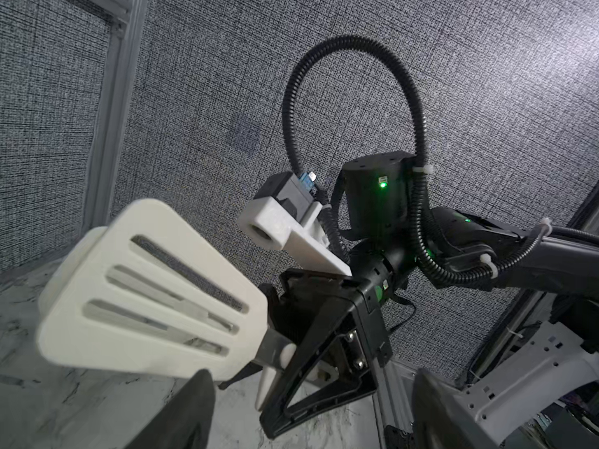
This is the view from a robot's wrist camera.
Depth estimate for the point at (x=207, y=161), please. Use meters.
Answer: 0.626 m.
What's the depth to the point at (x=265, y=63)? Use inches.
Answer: 21.6 in.
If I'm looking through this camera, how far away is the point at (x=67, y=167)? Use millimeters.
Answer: 577 mm.
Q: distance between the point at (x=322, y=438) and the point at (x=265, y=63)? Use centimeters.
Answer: 64.6 cm.
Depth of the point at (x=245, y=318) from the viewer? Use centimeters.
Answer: 13.9 cm.
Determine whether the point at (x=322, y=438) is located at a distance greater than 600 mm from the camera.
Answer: No.
